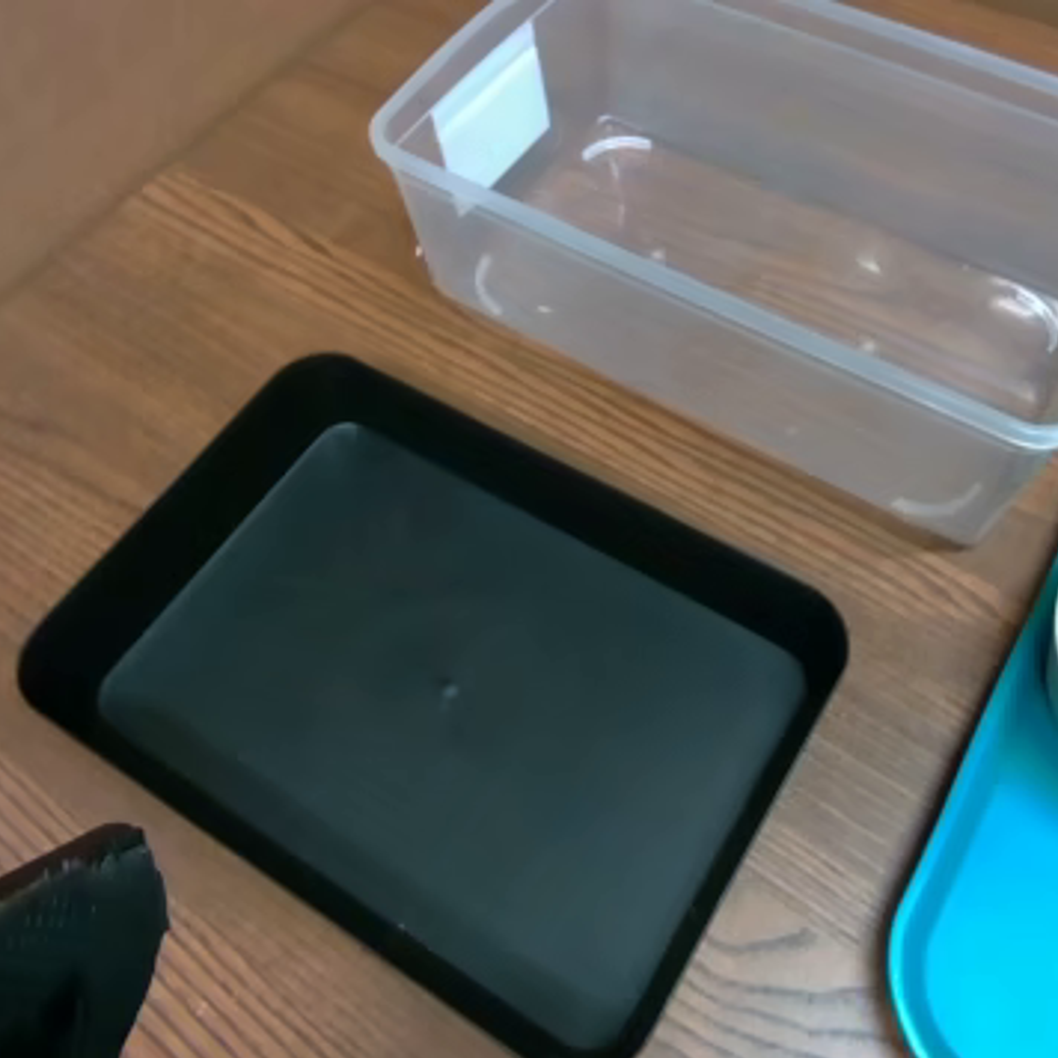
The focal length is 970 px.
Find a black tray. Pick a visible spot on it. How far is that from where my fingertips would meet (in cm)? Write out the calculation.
Where the fingertips would meet: pixel (612, 879), depth ≈ 9.5 cm
Black tray: pixel (462, 685), depth ≈ 39.0 cm
Forward = object depth - fingertip depth = 39.0 - 9.5 = 29.5 cm
Right of the fingertips ≈ -6.4 cm
Down from the fingertips ≈ 2.6 cm
Distance = sqrt(forward^2 + right^2 + down^2) = sqrt(29.5^2 + (-6.4)^2 + 2.6^2) = 30.3 cm
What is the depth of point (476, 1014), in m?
0.33
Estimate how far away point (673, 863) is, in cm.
35.4
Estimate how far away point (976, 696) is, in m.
0.38
